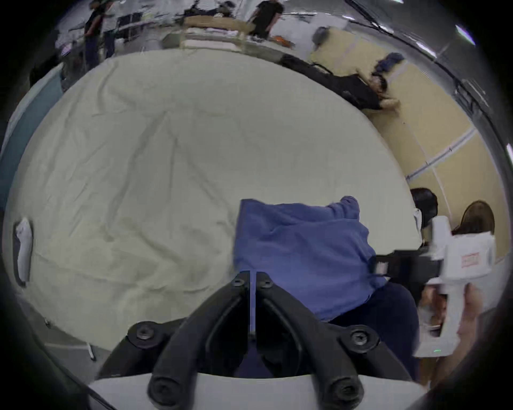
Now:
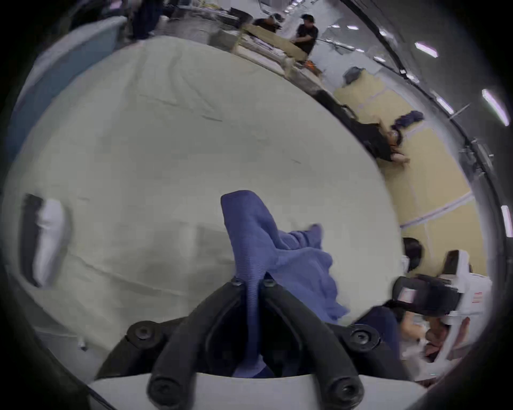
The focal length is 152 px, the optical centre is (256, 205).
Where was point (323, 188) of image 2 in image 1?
[262, 134]
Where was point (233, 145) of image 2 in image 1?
[136, 124]
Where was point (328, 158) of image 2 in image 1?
[278, 105]
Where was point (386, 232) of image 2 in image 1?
[387, 182]
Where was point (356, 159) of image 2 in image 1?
[330, 107]
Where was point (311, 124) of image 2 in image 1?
[256, 80]
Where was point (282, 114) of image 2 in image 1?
[210, 79]
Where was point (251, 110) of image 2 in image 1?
[168, 86]
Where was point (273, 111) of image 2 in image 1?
[198, 79]
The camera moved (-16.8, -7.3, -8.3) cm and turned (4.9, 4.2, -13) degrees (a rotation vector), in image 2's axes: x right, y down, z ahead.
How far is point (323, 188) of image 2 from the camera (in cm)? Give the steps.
Match in image 1: (262, 134)
Lens distortion: too large to triangulate
Depth: about 40.4 cm
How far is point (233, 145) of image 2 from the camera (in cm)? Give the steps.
Match in image 1: (136, 124)
Lens distortion: too large to triangulate
Depth: about 29.3 cm
